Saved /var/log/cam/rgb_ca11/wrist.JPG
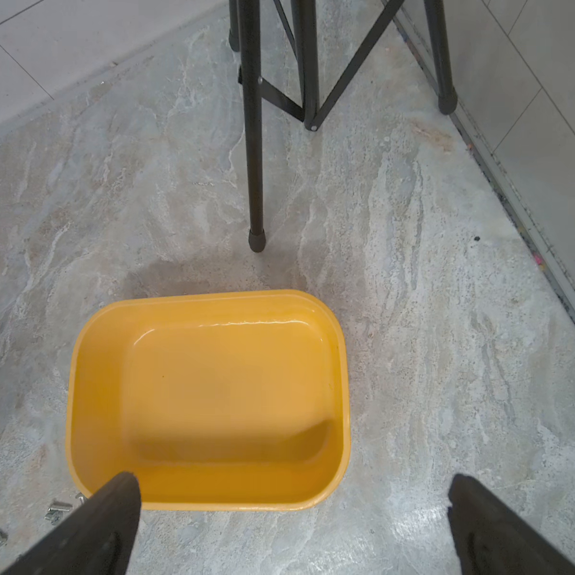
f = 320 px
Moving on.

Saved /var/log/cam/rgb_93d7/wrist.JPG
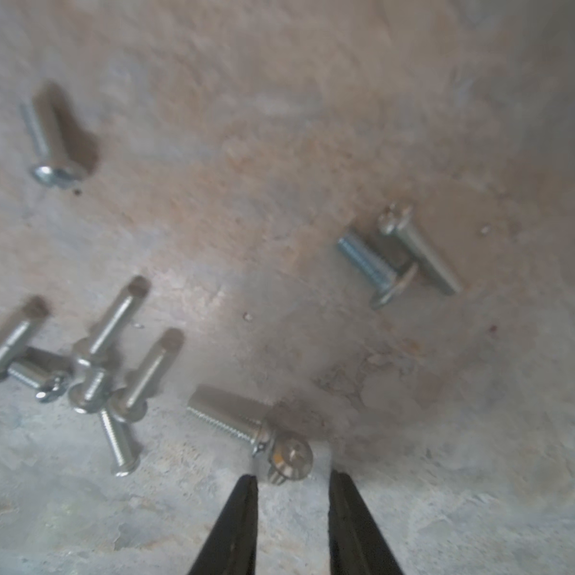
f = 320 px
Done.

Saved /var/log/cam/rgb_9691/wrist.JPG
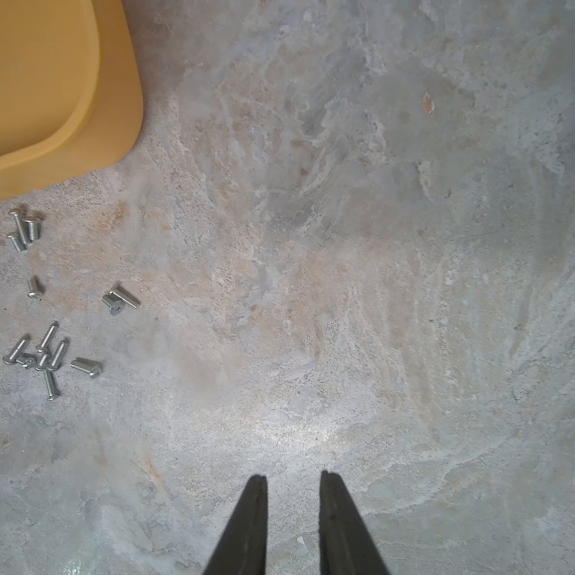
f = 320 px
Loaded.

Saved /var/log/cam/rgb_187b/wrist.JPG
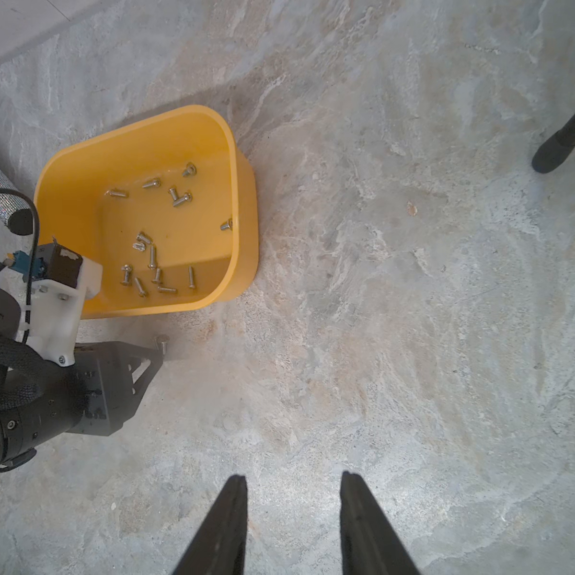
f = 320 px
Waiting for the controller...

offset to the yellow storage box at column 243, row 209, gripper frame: left: 5 cm; up: 3 cm; forward: 22 cm
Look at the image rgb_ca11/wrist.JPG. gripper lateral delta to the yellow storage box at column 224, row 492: left: 6 cm
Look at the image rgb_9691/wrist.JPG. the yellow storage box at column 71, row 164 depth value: 19 cm
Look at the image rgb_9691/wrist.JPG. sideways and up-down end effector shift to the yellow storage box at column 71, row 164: left: 14 cm; up: 7 cm
